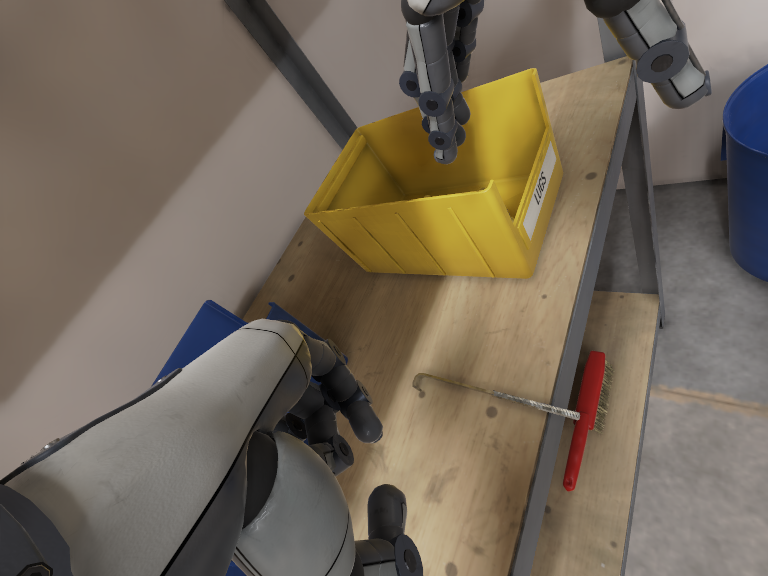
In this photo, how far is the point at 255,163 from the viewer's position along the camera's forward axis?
0.641m

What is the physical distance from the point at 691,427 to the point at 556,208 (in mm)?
674

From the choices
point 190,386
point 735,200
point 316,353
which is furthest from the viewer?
point 735,200

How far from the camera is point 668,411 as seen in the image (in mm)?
775

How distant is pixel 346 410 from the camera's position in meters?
0.180

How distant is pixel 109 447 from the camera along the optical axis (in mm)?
67

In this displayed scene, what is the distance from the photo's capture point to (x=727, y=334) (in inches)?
31.14

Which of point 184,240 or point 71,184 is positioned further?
point 184,240

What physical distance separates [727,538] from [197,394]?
93.9cm

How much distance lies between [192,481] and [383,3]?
1046 mm

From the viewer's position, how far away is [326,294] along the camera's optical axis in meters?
0.533

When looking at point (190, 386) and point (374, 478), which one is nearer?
point (190, 386)

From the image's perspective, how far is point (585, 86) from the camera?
18.37 inches

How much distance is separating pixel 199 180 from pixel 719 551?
3.520 feet

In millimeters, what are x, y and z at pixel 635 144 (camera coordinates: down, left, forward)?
(-216, -378, 550)

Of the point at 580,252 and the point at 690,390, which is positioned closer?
the point at 580,252

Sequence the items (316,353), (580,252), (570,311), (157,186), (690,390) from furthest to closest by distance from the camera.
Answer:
1. (690,390)
2. (157,186)
3. (580,252)
4. (570,311)
5. (316,353)

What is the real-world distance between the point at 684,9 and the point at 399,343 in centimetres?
90.1

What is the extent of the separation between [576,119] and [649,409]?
67.9 centimetres

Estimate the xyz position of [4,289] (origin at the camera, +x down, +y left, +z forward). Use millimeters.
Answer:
(2, 440, 424)

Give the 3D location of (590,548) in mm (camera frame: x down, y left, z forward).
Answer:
(464, -368, 651)

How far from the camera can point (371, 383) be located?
15.58 inches

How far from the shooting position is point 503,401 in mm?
307
